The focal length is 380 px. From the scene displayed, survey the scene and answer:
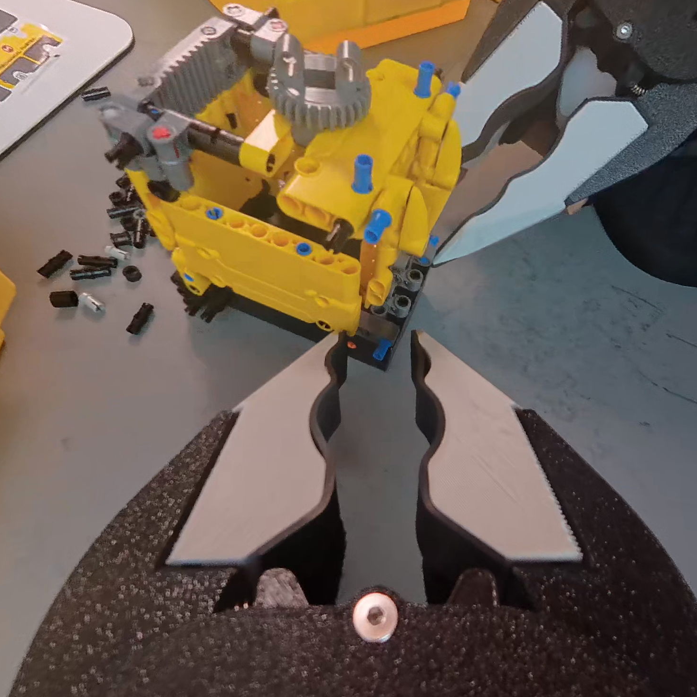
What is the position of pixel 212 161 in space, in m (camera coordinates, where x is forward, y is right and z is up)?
(0.144, -0.046, 0.064)

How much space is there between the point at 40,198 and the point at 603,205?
1.091 feet

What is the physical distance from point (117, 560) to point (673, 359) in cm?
25.8

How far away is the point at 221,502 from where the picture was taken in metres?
0.073

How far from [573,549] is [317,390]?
67 mm

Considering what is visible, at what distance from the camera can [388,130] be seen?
0.393 feet

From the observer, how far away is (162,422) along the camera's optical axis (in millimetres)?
173

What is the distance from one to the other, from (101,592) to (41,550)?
0.399ft

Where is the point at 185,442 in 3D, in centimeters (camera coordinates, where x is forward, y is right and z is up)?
(16.9, -6.8, -4.1)

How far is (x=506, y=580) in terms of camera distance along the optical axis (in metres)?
0.058

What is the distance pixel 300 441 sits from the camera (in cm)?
8.6

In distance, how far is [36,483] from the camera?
0.160 metres

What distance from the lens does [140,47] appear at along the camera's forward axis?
0.300 m

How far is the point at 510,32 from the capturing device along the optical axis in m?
0.164

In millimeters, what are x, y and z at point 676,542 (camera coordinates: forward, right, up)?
(152, 148, -88)

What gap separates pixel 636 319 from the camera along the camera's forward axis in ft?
0.684

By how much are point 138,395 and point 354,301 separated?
0.109 meters

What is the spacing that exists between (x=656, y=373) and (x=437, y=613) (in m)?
0.214
